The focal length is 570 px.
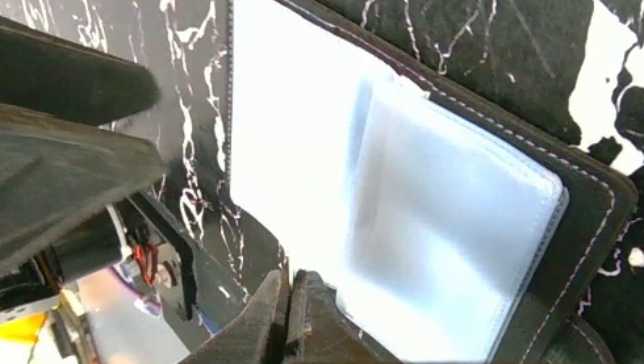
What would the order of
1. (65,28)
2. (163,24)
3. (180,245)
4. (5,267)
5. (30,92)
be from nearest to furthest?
(5,267), (30,92), (163,24), (180,245), (65,28)

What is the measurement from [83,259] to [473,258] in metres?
0.32

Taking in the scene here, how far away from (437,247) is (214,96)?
0.461 feet

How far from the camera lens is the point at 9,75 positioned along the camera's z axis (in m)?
0.19

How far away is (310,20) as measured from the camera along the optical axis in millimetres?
185

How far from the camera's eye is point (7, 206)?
0.543 ft

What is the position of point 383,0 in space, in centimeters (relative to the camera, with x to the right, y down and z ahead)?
(1.7, -5.1, 16.5)

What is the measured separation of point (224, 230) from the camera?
30.6 cm

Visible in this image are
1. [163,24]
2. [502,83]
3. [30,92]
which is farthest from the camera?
[163,24]

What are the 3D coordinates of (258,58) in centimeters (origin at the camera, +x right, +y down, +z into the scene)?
(-2.3, -4.5, 21.1)

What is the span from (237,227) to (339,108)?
12.6cm

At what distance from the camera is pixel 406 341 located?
19.3 cm

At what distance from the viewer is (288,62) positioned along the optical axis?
19.8 cm

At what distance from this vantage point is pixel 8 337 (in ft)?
2.81

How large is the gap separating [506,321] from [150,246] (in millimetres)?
315

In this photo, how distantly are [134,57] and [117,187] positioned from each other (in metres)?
0.17

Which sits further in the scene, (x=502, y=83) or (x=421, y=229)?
(x=421, y=229)

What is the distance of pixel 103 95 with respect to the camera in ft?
0.68

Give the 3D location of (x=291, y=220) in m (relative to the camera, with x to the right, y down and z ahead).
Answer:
(-0.012, 0.016, 0.230)

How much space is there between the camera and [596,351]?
0.14 metres

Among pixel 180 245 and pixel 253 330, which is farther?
pixel 180 245

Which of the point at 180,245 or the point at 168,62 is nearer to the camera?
the point at 168,62

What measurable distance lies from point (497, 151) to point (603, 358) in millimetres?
59
